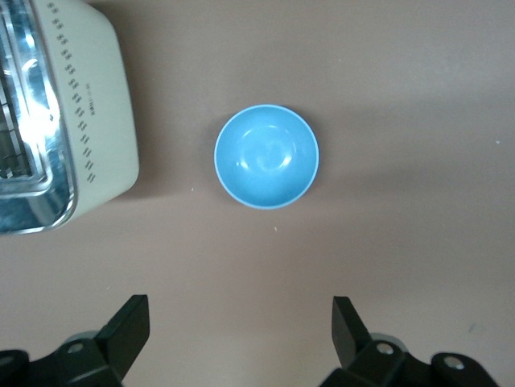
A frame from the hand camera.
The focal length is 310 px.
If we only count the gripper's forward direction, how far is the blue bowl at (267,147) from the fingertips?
Approx. 27.8 centimetres
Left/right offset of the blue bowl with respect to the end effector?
Right: 2.0 centimetres
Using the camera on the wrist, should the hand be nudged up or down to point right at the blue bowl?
Up
